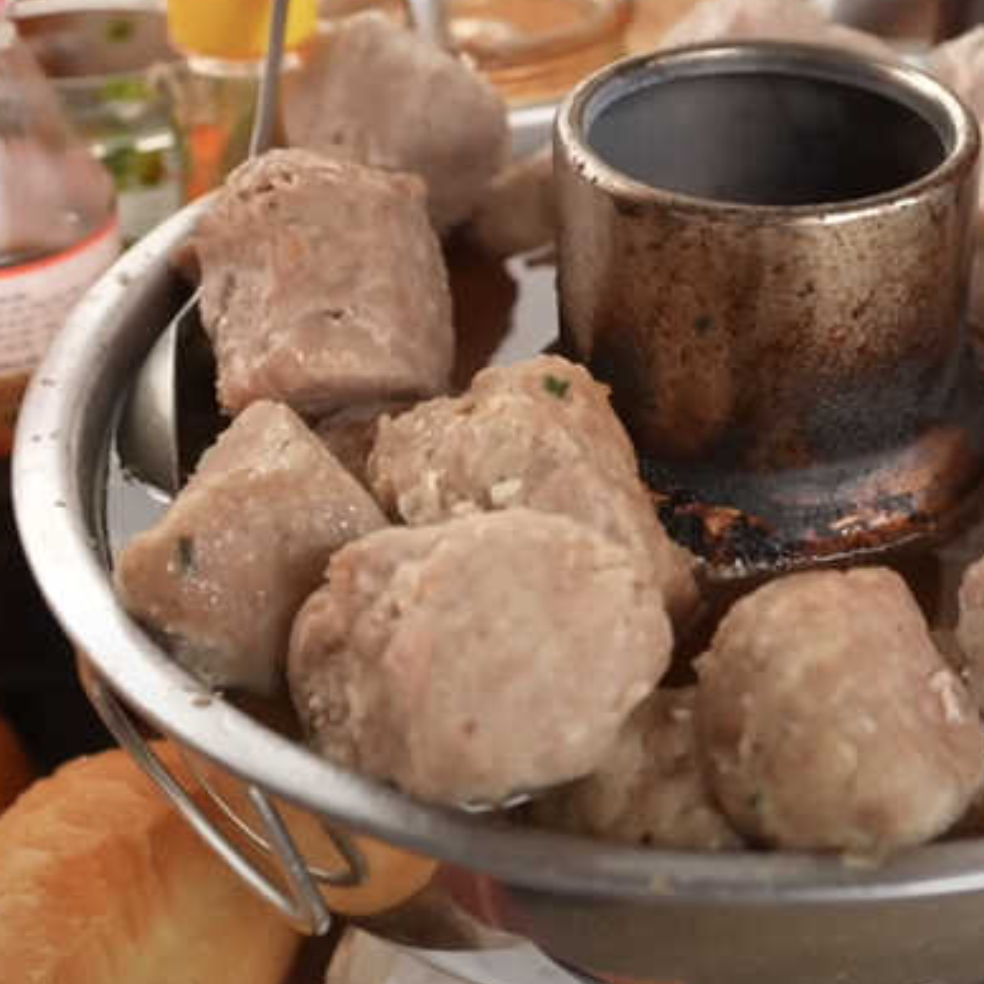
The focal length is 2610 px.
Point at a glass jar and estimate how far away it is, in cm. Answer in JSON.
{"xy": [500, 3], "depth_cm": 68.4}
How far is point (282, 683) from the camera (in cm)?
41.7
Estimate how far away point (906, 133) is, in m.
0.475
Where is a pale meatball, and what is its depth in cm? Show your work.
Location: (480, 658)
Opposite edges: (292, 688), (668, 622)
Size in the image = sqrt((668 - 292)^2 + (688 - 622)^2) = 382 px
True size ≈ 5.7 cm
Distance = focal length * true size / size in the image = 2610 * 5.7 / 382 = 38.9 cm
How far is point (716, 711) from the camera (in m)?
0.401
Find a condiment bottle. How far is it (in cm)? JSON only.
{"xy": [226, 11], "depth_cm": 54.0}
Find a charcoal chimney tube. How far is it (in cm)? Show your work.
Location: (777, 292)
Opposite edges: (701, 49), (858, 551)
Size in the image = sqrt((858 - 701)^2 + (551 - 49)^2) = 526 px
True size ≈ 9.2 cm
Distance = focal length * true size / size in the image = 2610 * 9.2 / 526 = 45.7 cm
